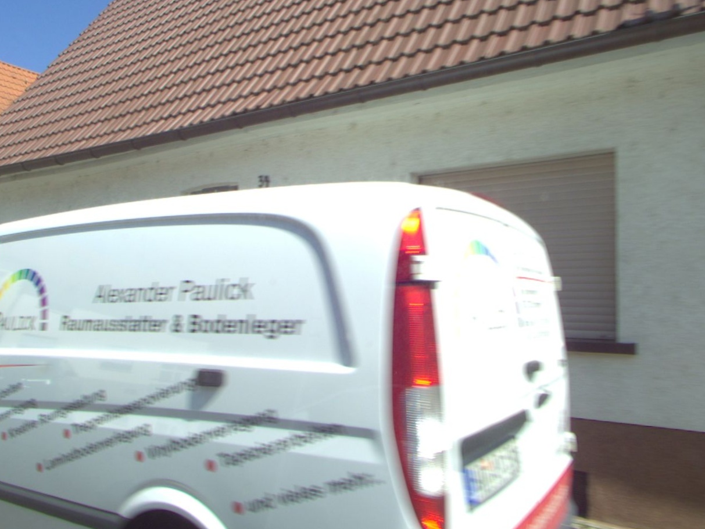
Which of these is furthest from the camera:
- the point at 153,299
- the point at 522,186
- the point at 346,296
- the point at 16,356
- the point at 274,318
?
the point at 522,186

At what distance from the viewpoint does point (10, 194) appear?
8.29 m

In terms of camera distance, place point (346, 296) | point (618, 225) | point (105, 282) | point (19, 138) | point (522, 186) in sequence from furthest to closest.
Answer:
point (19, 138) > point (522, 186) > point (618, 225) > point (105, 282) > point (346, 296)

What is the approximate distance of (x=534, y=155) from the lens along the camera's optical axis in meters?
4.33

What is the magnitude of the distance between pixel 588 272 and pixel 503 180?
36.9 inches

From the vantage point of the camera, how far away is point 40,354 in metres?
2.44

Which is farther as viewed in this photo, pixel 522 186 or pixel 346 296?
pixel 522 186

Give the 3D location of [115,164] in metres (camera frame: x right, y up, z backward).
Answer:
(-2.86, 1.15, -6.79)

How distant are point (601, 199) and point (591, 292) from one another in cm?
65

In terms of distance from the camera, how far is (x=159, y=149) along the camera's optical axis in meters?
6.25

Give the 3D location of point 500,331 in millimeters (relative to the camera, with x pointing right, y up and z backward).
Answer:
(500, -218, -1953)

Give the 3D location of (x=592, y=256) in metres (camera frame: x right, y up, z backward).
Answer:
(1.75, 0.06, -4.24)

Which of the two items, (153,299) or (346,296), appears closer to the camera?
(346,296)

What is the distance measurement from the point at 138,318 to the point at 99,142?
539cm

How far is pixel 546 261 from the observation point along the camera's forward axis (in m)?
2.84

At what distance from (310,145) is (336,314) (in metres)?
3.83

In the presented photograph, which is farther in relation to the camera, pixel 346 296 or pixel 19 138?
pixel 19 138

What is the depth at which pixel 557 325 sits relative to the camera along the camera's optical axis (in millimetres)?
2704

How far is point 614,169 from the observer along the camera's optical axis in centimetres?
420

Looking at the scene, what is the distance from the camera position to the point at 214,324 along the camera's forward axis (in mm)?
1949

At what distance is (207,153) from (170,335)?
4360 millimetres

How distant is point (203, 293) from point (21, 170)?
6.87 m

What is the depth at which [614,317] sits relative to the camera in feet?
13.6
